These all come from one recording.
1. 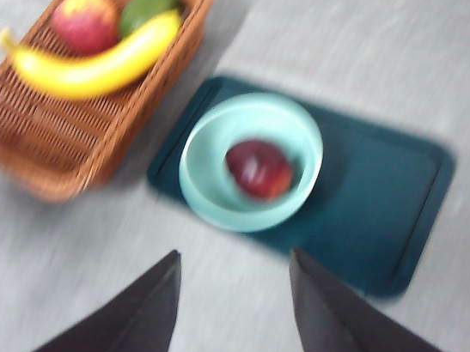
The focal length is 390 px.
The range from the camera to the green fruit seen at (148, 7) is 414 mm.
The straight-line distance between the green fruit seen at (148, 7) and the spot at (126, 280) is 283 mm.
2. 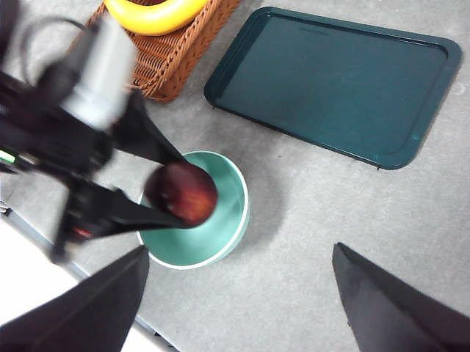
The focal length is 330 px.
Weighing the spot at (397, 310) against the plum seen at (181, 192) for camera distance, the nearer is the spot at (397, 310).
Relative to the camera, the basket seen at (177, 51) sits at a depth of 403 mm.
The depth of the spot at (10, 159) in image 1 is 383 mm.
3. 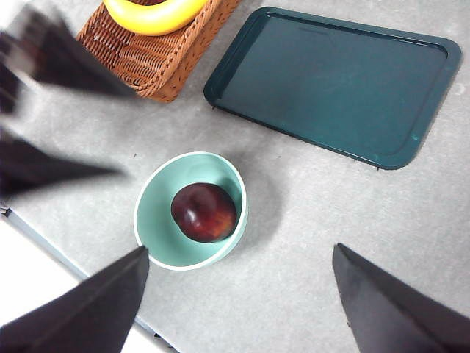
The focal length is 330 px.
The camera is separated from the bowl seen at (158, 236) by 332 mm.
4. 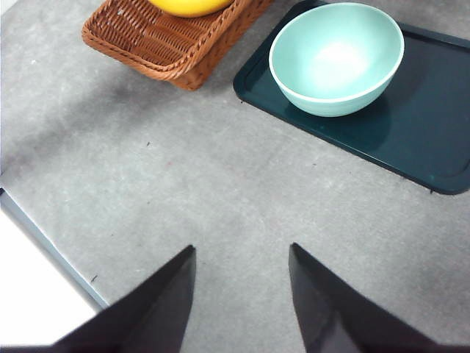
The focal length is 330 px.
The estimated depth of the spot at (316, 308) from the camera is 89 mm.
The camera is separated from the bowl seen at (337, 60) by 358 mm.
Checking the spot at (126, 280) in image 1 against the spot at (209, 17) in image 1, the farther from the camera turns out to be the spot at (209, 17) in image 1.
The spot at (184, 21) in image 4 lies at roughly 459 mm from the camera.
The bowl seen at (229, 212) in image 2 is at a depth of 352 mm.
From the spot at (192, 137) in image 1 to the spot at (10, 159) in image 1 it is 189 mm.
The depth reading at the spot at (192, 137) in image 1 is 344 mm.
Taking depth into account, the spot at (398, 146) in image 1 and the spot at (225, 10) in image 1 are 270 mm apart.
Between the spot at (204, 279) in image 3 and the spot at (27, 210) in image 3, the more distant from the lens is the spot at (27, 210) in image 3.
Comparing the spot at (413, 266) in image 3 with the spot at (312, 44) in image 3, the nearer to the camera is the spot at (413, 266) in image 3.
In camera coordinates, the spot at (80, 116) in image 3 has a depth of 506 mm.
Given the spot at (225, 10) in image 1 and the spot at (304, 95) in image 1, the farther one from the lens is the spot at (225, 10) in image 1.
